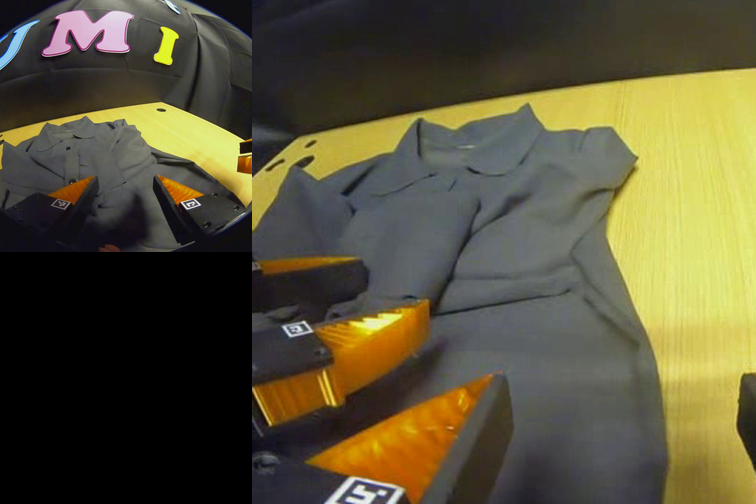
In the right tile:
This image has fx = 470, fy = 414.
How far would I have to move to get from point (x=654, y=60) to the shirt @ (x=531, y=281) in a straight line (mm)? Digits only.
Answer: 445
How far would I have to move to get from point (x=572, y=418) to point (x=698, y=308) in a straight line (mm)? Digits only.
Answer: 113
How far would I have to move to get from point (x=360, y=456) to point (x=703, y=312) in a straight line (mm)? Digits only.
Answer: 229
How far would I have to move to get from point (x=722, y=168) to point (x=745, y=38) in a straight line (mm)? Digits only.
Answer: 286
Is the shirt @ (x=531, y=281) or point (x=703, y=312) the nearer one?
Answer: point (x=703, y=312)
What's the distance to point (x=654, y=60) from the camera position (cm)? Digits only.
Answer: 55.7
